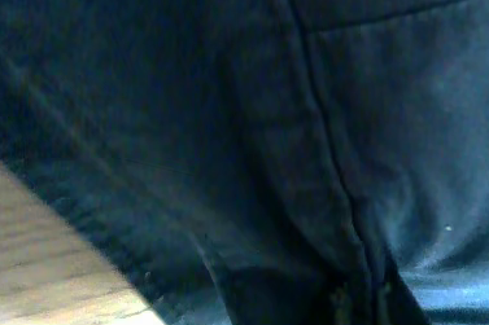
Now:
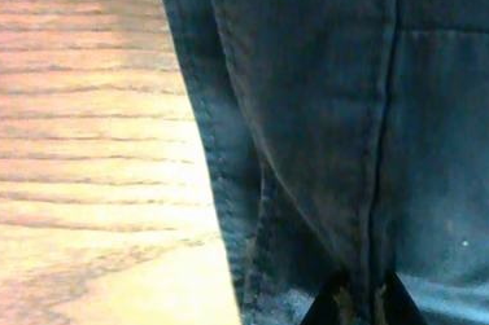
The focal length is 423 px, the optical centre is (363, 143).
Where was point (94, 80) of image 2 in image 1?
out of view
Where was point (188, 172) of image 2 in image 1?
out of view
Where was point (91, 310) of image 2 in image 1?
out of view
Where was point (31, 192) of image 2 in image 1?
out of view
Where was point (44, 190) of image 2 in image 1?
out of view
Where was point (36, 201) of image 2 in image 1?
out of view
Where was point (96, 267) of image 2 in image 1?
out of view
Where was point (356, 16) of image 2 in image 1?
moved
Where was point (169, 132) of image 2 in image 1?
out of view
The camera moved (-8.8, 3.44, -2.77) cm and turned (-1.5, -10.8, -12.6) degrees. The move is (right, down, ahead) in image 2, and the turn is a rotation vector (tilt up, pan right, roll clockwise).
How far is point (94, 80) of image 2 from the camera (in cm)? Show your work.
Same point in image 1: out of view, so can't triangulate
Depth by eye: about 11.6 cm
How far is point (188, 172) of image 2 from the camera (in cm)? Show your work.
Same point in image 1: out of view, so can't triangulate
Depth by eye: about 12.9 cm
